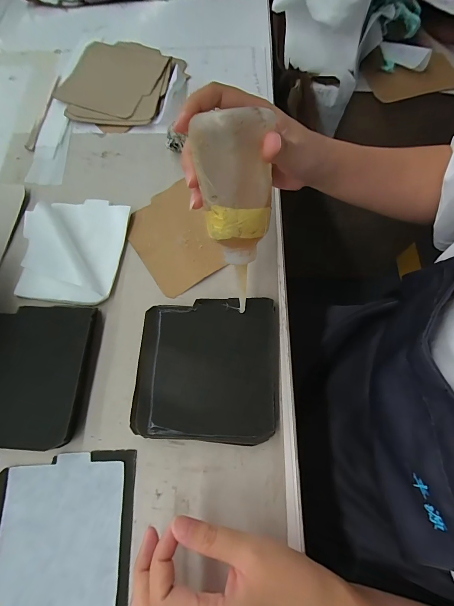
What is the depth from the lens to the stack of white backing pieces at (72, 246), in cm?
34.2
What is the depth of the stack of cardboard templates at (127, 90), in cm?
44.1
